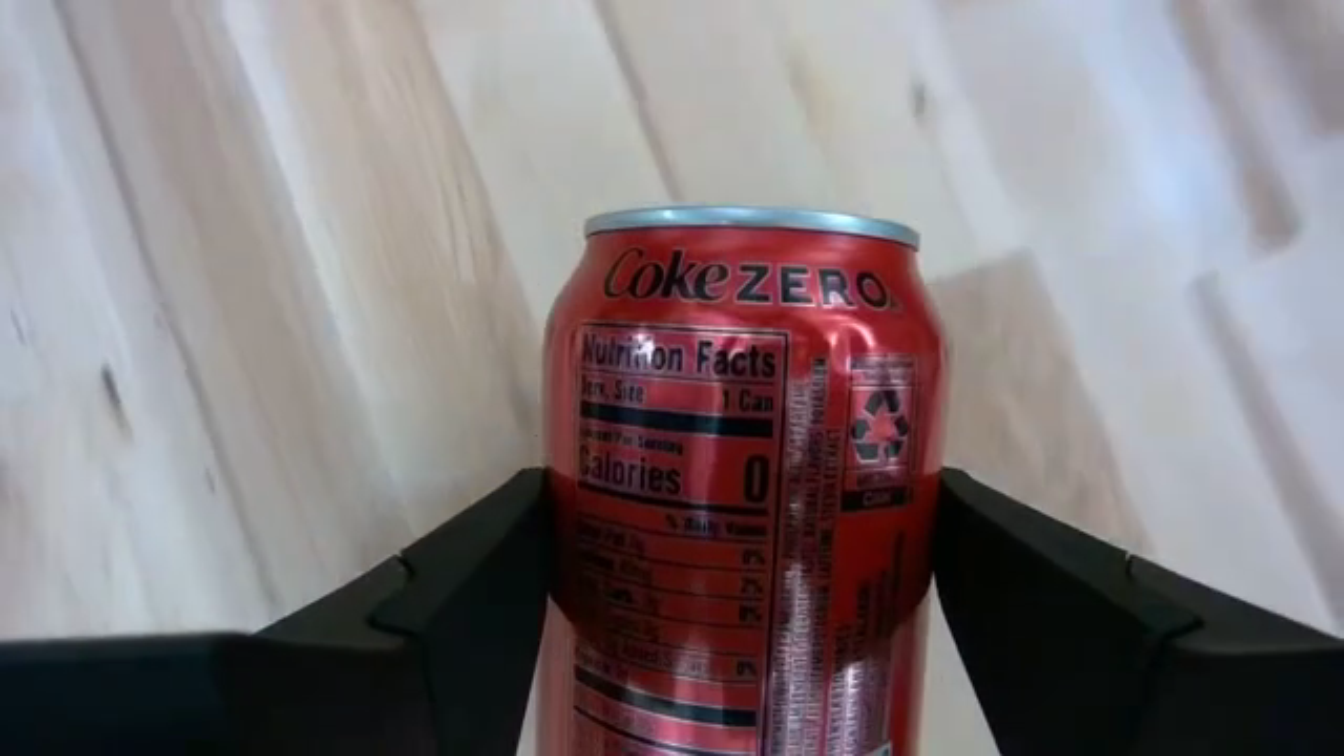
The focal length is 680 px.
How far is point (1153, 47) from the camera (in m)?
0.200
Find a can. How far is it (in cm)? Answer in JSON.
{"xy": [748, 381], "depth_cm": 8.0}
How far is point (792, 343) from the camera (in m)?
0.080
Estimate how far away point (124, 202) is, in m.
0.156
